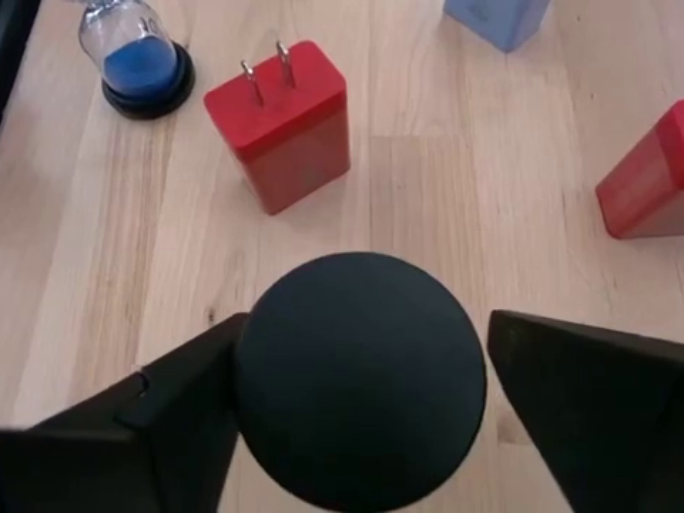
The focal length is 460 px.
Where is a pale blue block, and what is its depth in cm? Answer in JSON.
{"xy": [495, 22], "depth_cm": 21.7}
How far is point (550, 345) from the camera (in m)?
0.081
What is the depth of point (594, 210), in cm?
19.4
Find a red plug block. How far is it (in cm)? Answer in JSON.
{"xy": [280, 121], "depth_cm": 15.6}
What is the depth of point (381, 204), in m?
0.201
